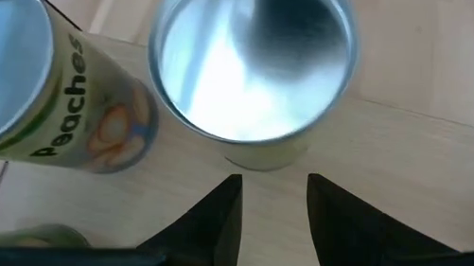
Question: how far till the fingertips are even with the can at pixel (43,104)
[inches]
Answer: 0.2 inches

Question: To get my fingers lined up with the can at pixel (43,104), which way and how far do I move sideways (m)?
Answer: 0.080 meters left

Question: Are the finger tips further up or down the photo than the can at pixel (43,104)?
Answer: down

